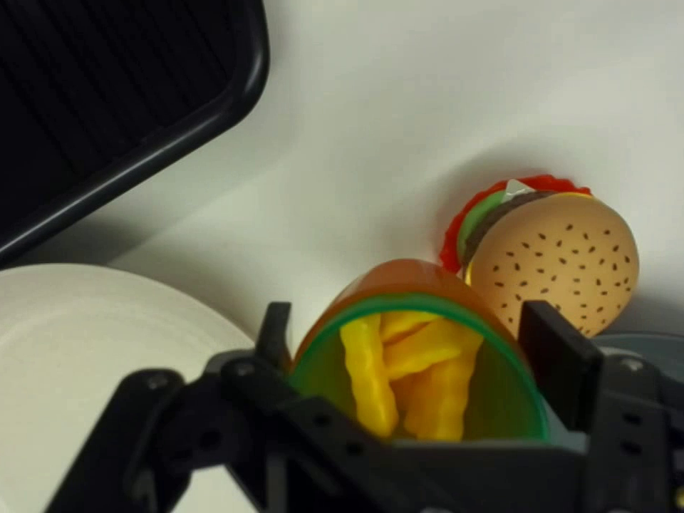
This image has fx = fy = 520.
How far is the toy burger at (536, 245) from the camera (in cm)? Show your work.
Physical span: about 7.9 cm
Endpoints: (479, 192), (614, 318)
Apparent span = sqrt((614 - 479)^2 + (318 - 192)^2) = 185 px
Depth = focal length * physical span / apparent span = 520 * 7.9 / 185 = 22.2 cm
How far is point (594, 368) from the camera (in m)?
0.126
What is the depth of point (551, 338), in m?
0.143
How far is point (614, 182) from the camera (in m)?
0.255
